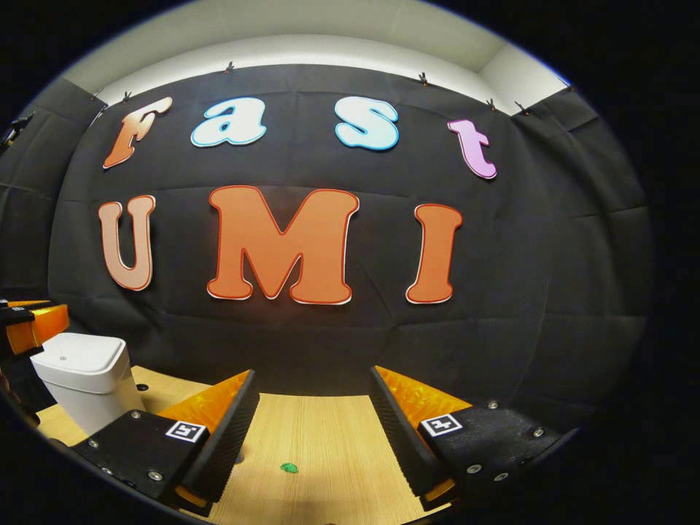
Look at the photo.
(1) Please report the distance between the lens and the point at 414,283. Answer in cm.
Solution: 56.9 centimetres
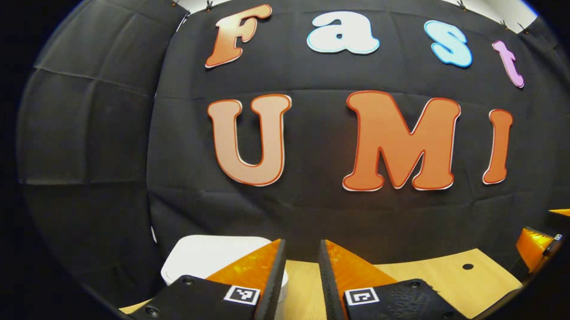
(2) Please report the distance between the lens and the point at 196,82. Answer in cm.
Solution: 69.0 centimetres
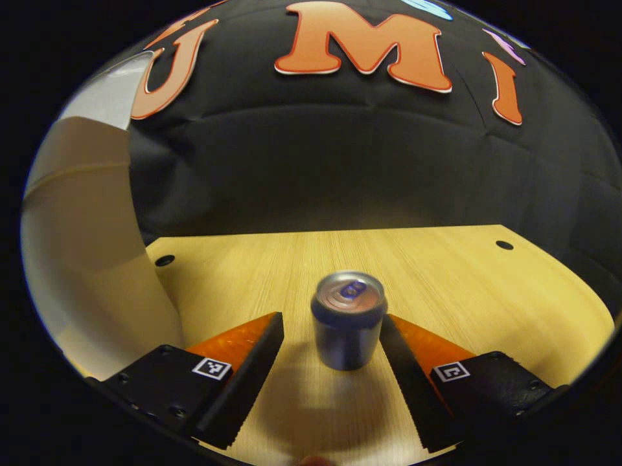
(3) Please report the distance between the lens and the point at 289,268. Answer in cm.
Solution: 36.1 centimetres
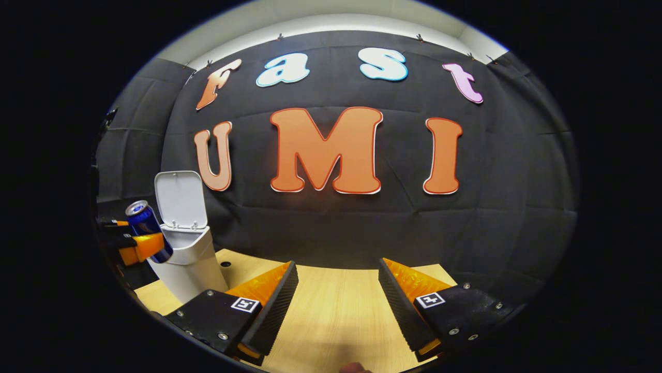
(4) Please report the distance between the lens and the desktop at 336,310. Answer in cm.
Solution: 36.2 centimetres
